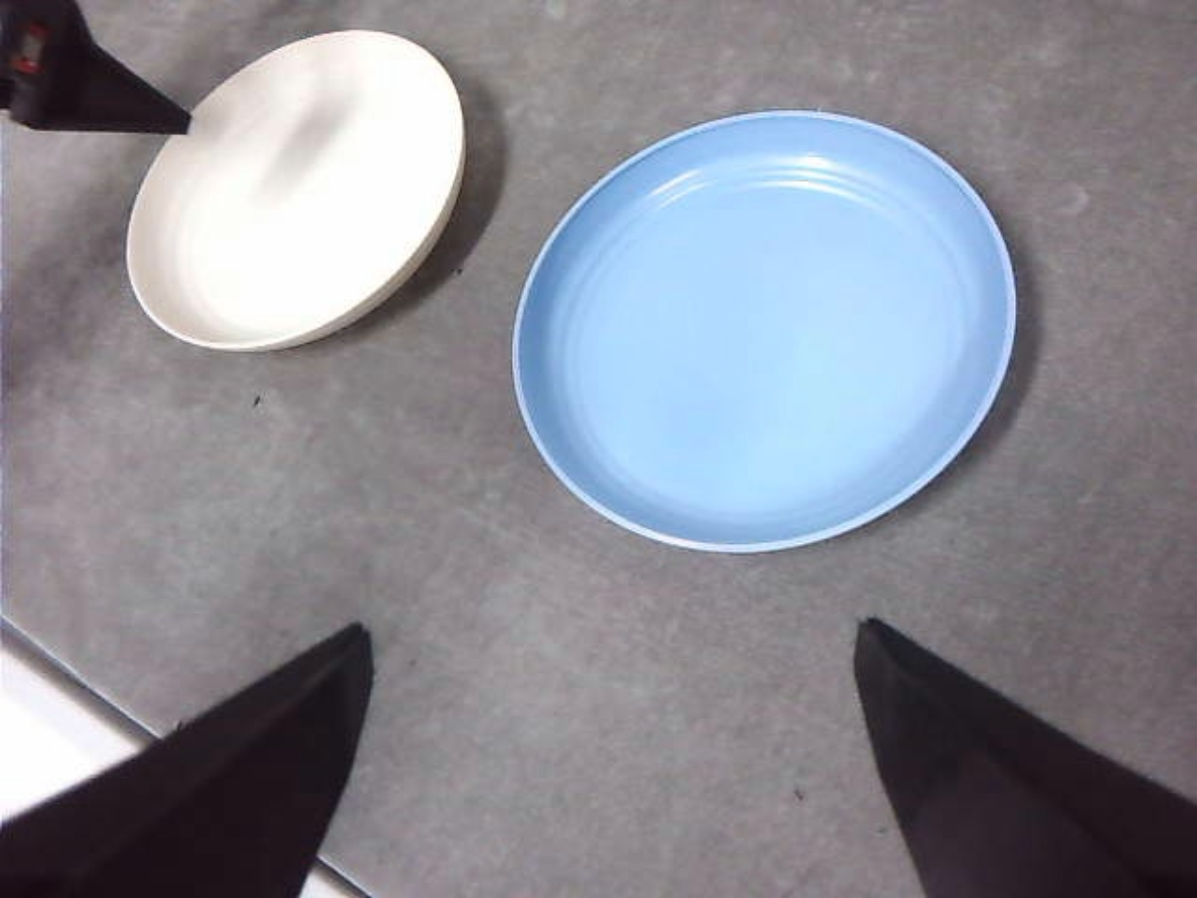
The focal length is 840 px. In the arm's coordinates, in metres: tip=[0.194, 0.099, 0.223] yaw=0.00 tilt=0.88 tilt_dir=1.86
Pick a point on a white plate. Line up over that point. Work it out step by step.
White plate: pixel (285, 216)
Going straight down, the gripper lands at: (799, 779)
Offset right in the picture ≈ -0.247 m
Offset up in the picture ≈ 0.287 m
Picture right, in the arm's axes = (cos(yaw), sin(yaw)) = (cos(0.00), sin(0.00)) = (1.000, 0.000)
Picture up, in the arm's axes = (-sin(yaw), cos(yaw)) = (0.000, 1.000)
Move = offset right · picture right + offset up · picture up = -0.247 · (1.000, 0.000) + 0.287 · (0.000, 1.000) = (-0.247, 0.287) m
Goal = tip + move = (0.194, 0.099) + (-0.247, 0.287) = (-0.053, 0.386) m
Distance to move = √((-0.247)² + 0.287²) = 0.379 m
Lined up before moving (within 0.02 m)? 0.379 ≥ 0.02, so no
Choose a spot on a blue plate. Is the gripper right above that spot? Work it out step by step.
Blue plate: pixel (767, 317)
Going straight down, the gripper lands at: (799, 779)
Offset right in the picture ≈ 0.005 m (measured parallel to the ground, though from here the point appears left of the landing spot)
Offset up in the picture ≈ 0.183 m
Picture right, in the arm's axes = (cos(yaw), sin(yaw)) = (cos(0.00), sin(0.00)) = (1.000, 0.000)
Picture up, in the arm's axes = (-sin(yaw), cos(yaw)) = (0.000, 1.000)
Move = offset right · picture right + offset up · picture up = 0.005 · (1.000, 0.000) + 0.183 · (0.000, 1.000) = (0.005, 0.183) m
Goal = tip + move = (0.194, 0.099) + (0.005, 0.183) = (0.199, 0.282) m
Distance to move = √(0.005² + 0.183²) = 0.183 m
Lined up (within 0.02 m)? 0.183 ≥ 0.02, so no
